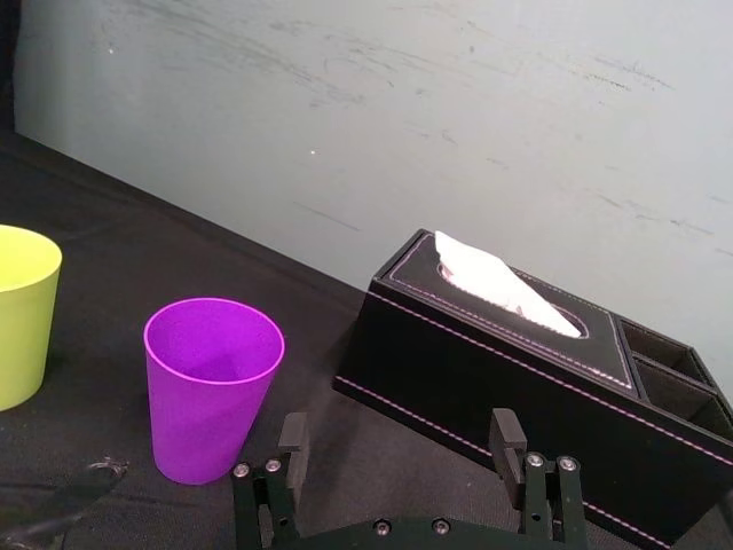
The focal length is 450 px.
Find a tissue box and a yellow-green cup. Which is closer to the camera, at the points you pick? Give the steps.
Tissue box: at (515, 378), depth ≈ 27.2 cm
Yellow-green cup: at (23, 315), depth ≈ 20.7 cm
Comparison: 20.7 < 27.2
Closer to the camera: yellow-green cup
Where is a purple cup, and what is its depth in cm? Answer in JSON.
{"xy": [212, 385], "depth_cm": 18.6}
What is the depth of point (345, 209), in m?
0.710
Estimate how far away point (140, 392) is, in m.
0.269
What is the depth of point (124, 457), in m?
0.232
